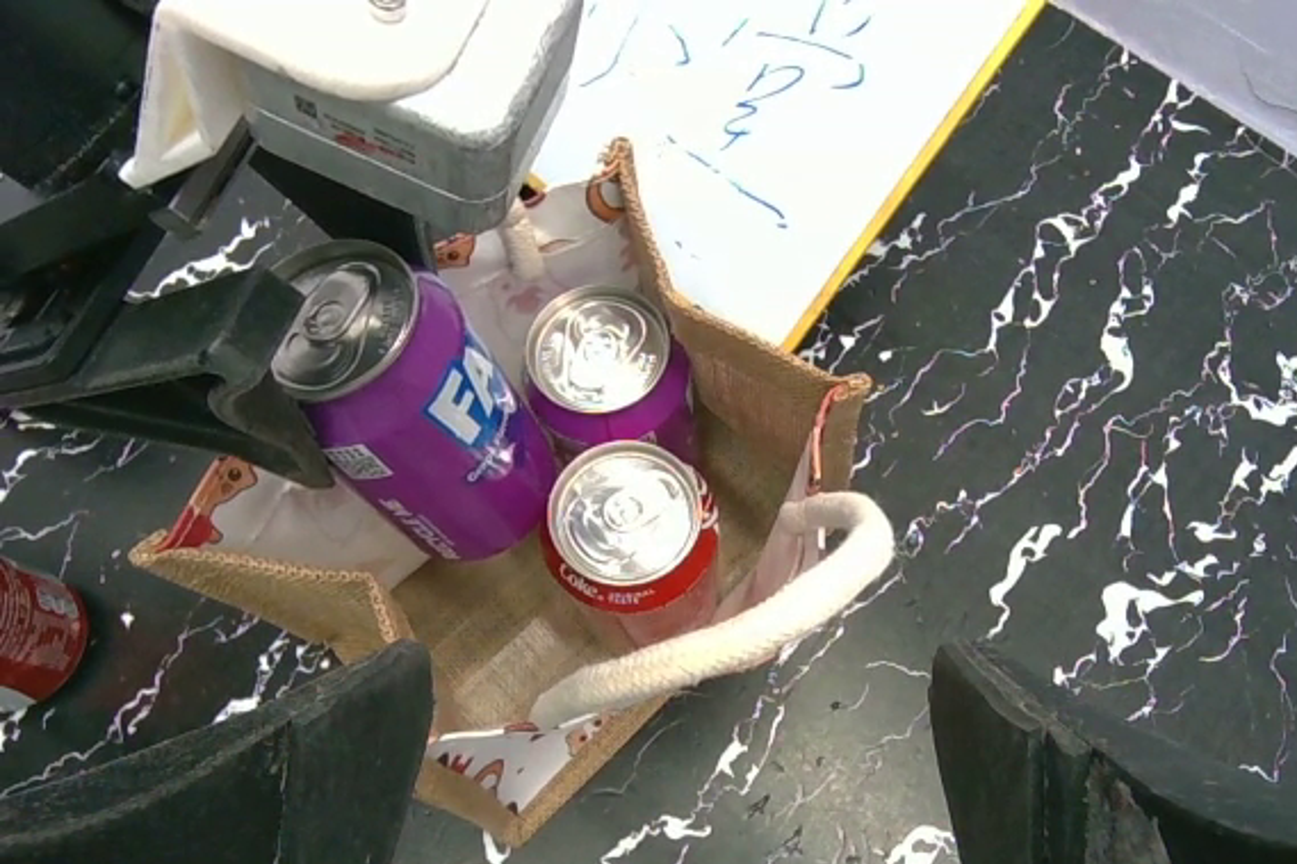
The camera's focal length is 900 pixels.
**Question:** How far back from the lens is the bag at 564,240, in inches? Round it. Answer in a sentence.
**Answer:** Along the camera's viewing axis, the bag at 564,240 is 13 in out.

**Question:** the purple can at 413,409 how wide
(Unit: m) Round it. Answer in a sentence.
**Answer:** From the image, the width of the purple can at 413,409 is estimated at 0.05 m.

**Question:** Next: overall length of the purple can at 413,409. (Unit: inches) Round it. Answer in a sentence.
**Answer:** The object referred to as the purple can at 413,409 is roughly 5 in long.

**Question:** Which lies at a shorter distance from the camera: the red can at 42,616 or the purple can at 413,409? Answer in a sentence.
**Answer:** From the camera's viewpoint, the closer of the red can at 42,616 and the purple can at 413,409 is the purple can.

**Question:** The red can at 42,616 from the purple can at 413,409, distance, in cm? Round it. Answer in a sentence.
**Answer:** As the crow flies, the red can at 42,616 to the purple can at 413,409 is 25 cm.

